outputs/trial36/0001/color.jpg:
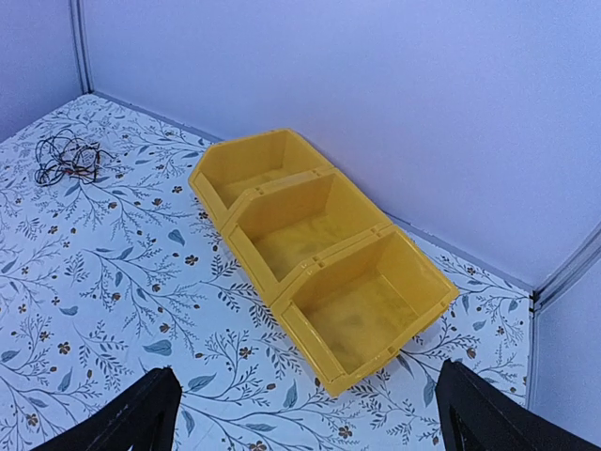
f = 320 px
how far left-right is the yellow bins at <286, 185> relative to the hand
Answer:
left 0.019 metres
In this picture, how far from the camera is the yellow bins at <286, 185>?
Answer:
about 0.402 metres
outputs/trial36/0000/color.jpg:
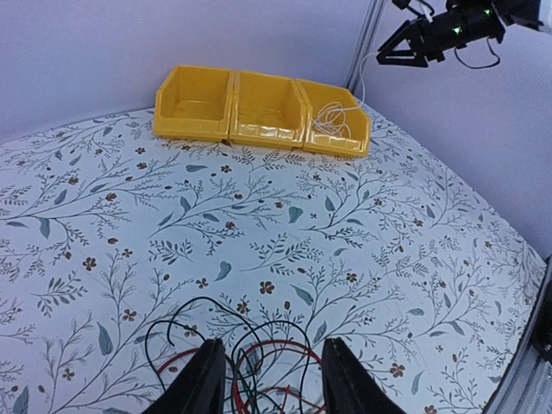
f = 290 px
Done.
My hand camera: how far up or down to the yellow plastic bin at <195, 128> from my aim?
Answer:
up 0.005 metres
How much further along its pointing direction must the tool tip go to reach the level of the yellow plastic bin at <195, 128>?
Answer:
about 0.379 metres
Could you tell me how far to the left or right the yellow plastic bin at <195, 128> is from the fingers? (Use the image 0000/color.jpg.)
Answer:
left 0.122 metres
